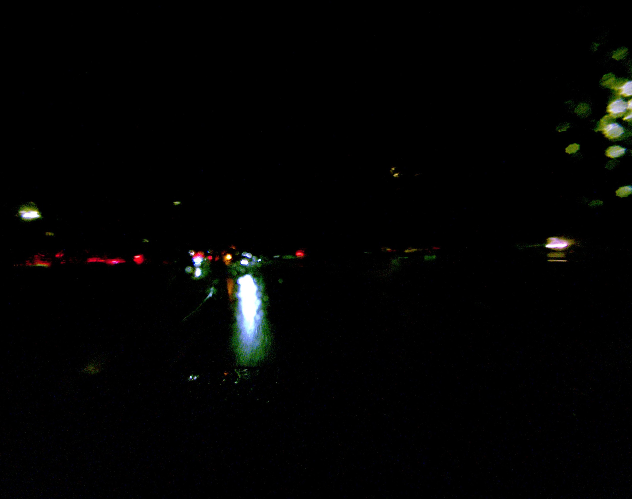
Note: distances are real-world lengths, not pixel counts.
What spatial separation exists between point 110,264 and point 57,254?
89.9 inches

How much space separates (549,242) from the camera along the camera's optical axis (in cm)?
2773

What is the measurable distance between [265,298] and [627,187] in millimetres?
54611

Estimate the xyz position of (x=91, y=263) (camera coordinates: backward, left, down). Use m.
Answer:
(-8.39, 8.54, 0.45)

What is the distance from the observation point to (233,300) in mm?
7710

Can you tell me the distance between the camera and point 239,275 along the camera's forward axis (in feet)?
49.9

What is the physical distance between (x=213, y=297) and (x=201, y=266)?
21.2m

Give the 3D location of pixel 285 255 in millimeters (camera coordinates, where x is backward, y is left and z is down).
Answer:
(-33360, 4705, 531)

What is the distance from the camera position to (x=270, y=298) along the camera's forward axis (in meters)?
7.66

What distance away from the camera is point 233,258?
16249 millimetres

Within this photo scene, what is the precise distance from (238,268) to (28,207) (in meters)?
10.1

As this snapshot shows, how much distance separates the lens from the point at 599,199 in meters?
35.0

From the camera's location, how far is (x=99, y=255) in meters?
7.86

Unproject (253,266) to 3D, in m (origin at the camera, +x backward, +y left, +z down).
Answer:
(-16.07, 4.58, 1.07)

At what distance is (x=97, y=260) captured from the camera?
26.5 feet

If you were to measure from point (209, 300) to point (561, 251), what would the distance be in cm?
3515

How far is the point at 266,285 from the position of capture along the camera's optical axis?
10594 millimetres
